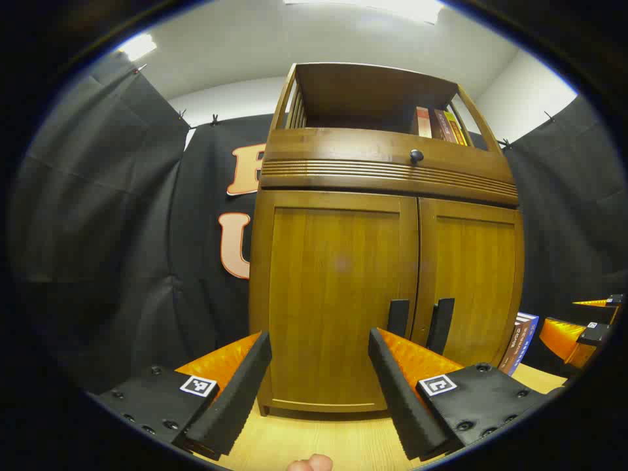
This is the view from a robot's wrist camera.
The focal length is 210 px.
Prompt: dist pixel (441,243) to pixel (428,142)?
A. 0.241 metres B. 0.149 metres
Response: A. 0.241 metres

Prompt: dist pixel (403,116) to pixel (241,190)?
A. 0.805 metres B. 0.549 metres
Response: A. 0.805 metres

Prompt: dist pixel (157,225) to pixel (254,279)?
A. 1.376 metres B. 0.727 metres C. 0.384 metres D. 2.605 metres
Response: B. 0.727 metres

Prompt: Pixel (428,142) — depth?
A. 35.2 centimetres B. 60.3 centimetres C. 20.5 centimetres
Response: A. 35.2 centimetres

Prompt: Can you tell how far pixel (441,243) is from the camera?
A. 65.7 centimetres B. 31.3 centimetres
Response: B. 31.3 centimetres

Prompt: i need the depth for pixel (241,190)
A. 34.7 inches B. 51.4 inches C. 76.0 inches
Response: A. 34.7 inches

